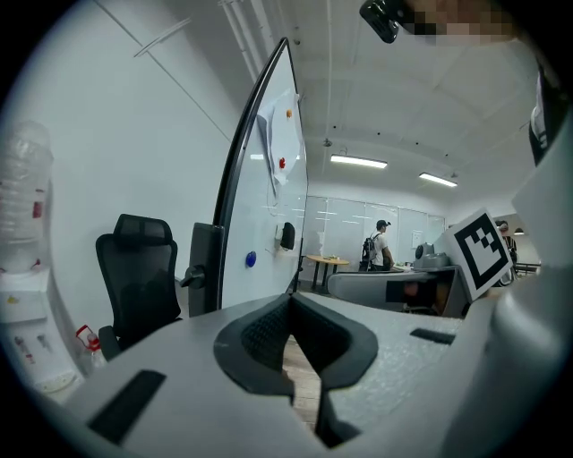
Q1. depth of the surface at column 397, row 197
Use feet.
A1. 11.3 feet

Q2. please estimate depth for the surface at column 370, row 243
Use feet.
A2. 8.1 feet

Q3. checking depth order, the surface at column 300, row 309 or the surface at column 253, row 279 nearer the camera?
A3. The surface at column 300, row 309

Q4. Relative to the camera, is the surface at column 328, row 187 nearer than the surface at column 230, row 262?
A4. No

